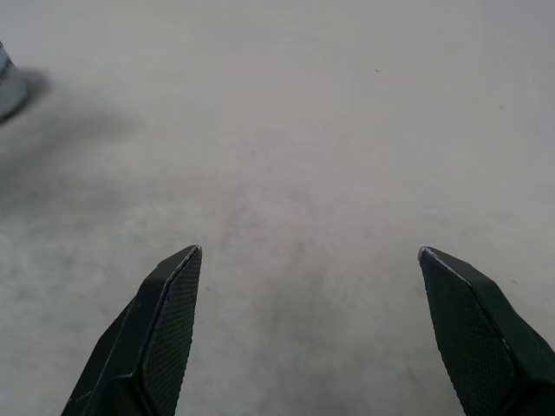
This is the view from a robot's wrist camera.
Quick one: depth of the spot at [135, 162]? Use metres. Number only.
0.213
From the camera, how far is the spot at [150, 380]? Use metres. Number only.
0.063
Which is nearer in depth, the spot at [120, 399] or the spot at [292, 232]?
spot at [120, 399]
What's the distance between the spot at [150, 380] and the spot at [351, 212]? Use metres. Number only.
0.128
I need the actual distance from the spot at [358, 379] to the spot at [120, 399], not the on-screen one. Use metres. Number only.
0.088
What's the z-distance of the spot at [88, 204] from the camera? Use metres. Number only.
0.190
